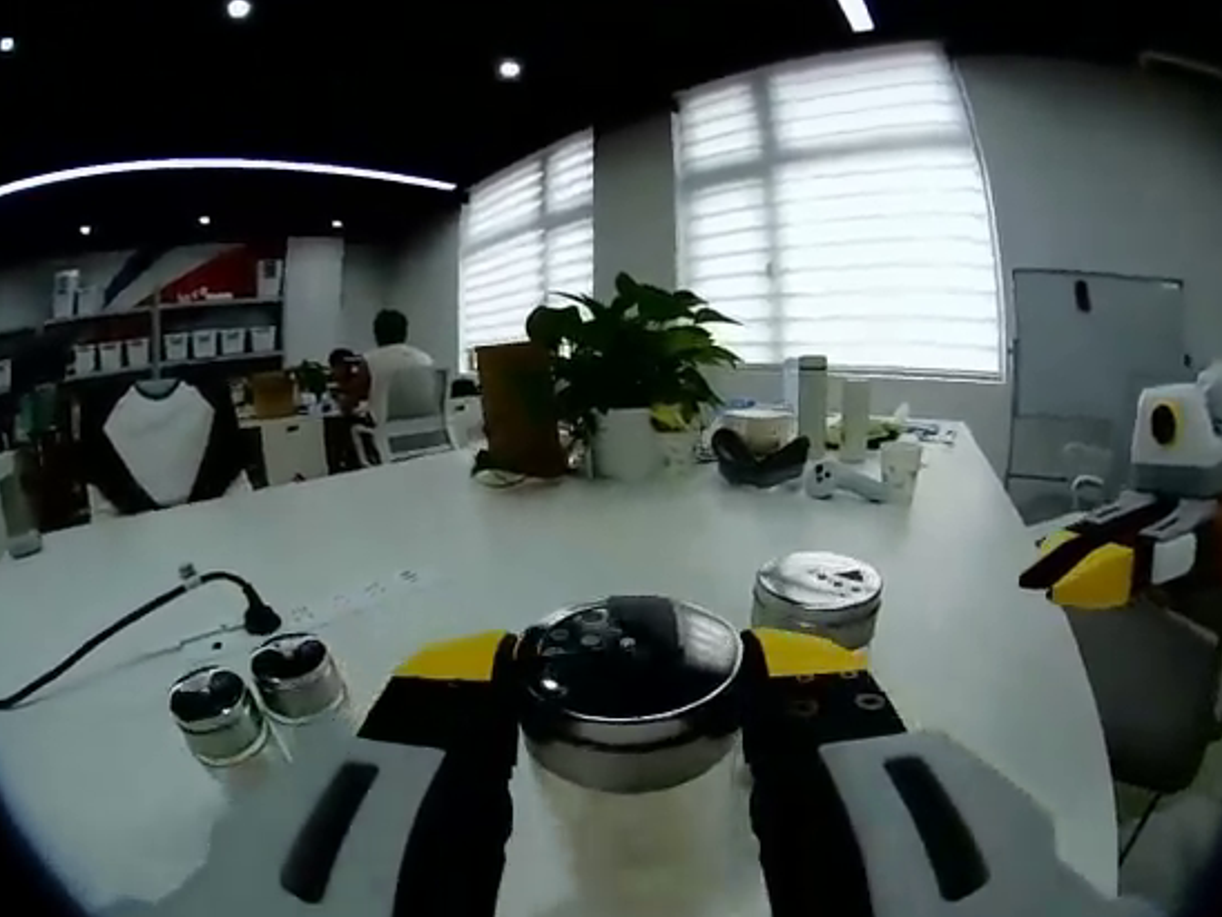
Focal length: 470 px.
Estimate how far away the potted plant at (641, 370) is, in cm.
81.4
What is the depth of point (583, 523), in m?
0.60
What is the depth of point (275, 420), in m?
2.02
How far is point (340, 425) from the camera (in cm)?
243.0
